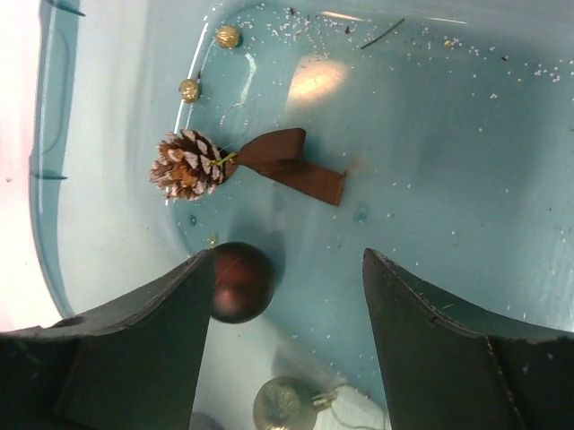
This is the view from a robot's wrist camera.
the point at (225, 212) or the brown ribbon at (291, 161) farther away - the point at (225, 212)
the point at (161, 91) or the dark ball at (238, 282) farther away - the point at (161, 91)
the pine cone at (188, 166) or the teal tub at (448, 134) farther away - the pine cone
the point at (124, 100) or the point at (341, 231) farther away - the point at (124, 100)
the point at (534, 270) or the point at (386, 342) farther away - the point at (534, 270)
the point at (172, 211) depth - 28 cm
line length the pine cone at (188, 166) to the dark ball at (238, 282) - 7 cm
